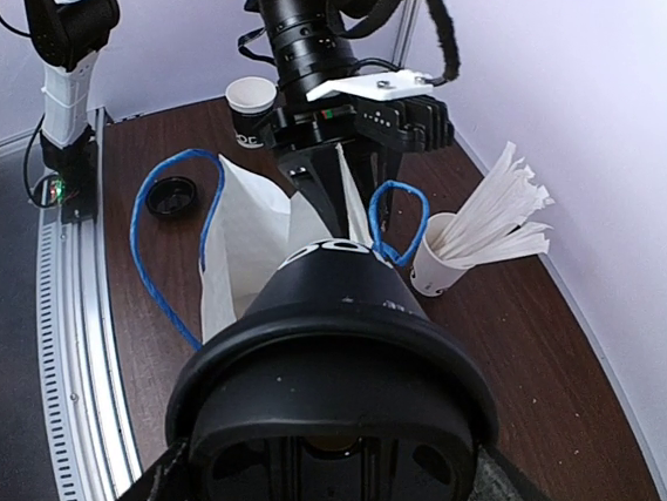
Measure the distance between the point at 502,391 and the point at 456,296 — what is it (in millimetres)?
162

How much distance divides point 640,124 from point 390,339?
1.914ft

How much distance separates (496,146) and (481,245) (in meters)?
0.38

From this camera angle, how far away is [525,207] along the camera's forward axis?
395mm

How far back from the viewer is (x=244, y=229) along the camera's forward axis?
0.35m

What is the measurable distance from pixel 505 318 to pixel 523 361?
2.95 inches

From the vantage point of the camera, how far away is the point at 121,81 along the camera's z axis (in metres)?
0.71

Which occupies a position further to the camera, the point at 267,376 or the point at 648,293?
the point at 648,293

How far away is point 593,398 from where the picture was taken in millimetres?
519

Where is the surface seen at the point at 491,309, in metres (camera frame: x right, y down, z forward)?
(0.248, 0.092, 0.588)

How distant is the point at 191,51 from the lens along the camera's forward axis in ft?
2.35

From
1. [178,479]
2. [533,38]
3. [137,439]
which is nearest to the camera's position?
[178,479]

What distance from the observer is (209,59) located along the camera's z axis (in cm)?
74.9

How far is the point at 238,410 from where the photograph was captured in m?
0.07

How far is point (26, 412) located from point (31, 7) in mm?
507

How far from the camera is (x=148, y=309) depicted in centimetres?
52.2

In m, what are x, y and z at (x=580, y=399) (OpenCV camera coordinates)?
(0.393, 0.235, 0.516)

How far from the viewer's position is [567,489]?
43.8 cm

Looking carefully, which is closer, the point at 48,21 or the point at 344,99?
the point at 344,99

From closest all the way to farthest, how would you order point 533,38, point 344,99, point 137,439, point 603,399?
1. point 344,99
2. point 137,439
3. point 603,399
4. point 533,38

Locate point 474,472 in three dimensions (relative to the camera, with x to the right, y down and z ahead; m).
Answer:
(0.032, 0.050, 0.076)

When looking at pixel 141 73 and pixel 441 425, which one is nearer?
pixel 441 425

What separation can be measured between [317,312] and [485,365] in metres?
0.53
